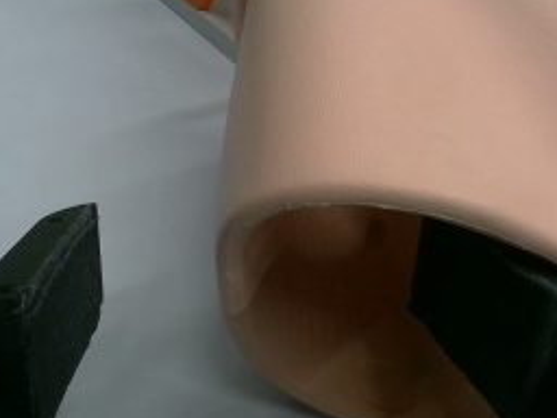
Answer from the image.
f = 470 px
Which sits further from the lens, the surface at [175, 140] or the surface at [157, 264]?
the surface at [175, 140]

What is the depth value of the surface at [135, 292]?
about 150mm

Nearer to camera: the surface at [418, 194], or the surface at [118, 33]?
the surface at [418, 194]

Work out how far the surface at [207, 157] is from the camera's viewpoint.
about 206mm

